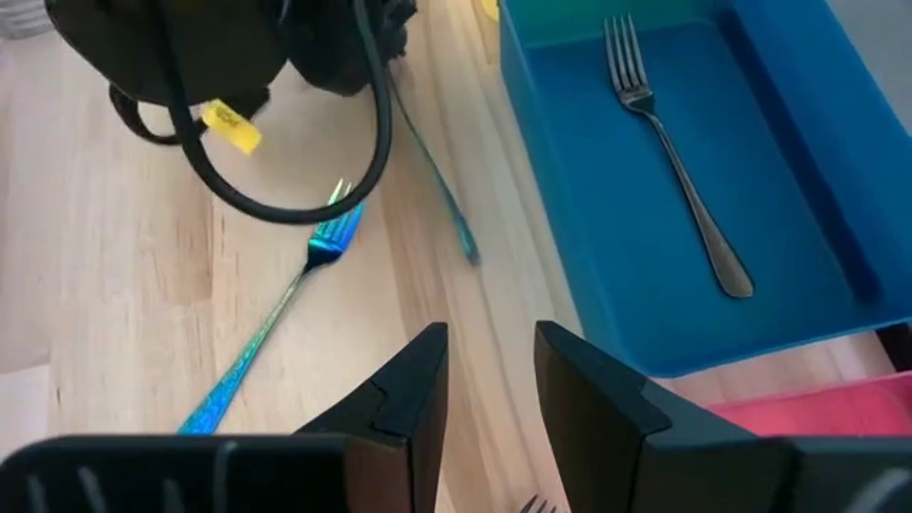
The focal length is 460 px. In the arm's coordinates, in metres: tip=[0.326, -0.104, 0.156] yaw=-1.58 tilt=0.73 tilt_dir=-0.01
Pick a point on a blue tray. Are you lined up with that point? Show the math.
Blue tray: at (825, 185)
Spot straight below the gripper: (470, 397)
Offset right in the image ≈ 0.220 m
Offset up in the image ≈ 0.126 m
Image right, in the arm's axes = (cos(yaw), sin(yaw)) = (cos(-1.58), sin(-1.58)) = (-0.009, -1.000)
Image up, in the arm's axes = (-sin(yaw), cos(yaw)) = (1.000, -0.009)
Move = offset right · image right + offset up · image up = 0.220 · (-0.009, -1.000) + 0.126 · (1.000, -0.009) = (0.124, -0.221) m
Goal = tip + move = (0.326, -0.104) + (0.124, -0.221) = (0.450, -0.325) m
Distance to move = √(0.124² + (-0.221)²) = 0.253 m
Lined up (within 0.02 m)? 0.253 ≥ 0.02, so no
